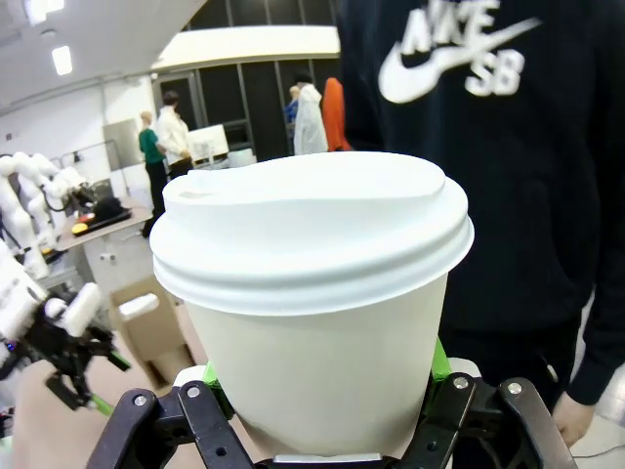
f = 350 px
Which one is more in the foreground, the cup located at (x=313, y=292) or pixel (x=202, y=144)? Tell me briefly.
That's the cup located at (x=313, y=292).
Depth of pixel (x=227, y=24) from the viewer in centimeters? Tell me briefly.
Pixel (x=227, y=24) sits about 554.0 centimeters away.
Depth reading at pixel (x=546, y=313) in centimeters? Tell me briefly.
Its depth is about 31.9 centimeters.
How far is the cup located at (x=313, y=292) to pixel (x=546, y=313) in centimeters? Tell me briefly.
About 36.3 centimeters, straight-line.
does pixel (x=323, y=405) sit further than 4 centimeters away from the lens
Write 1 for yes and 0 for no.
1
